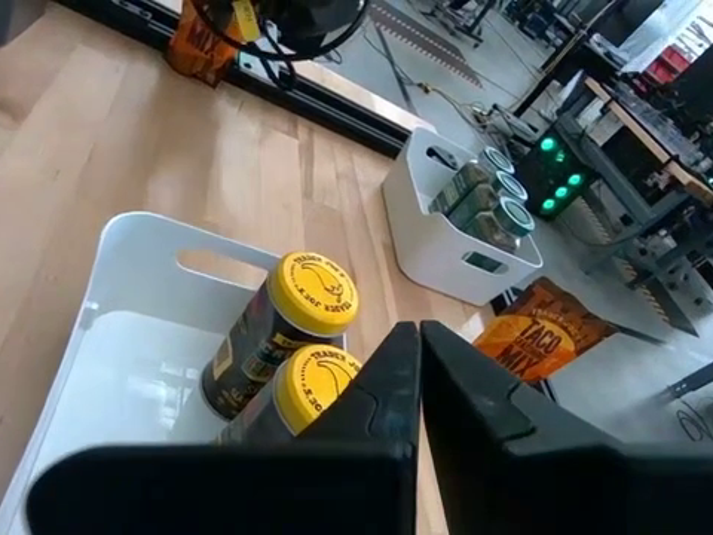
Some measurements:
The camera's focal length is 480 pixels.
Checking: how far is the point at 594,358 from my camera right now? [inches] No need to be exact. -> Looks like 98 in.
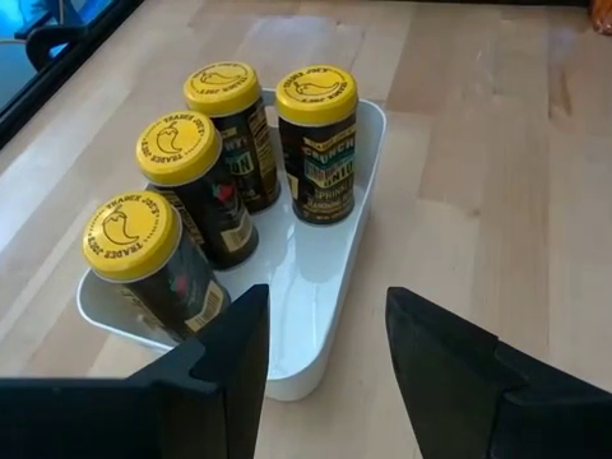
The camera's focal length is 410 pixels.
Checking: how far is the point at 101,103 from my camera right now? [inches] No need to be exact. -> Looks like 18 in.
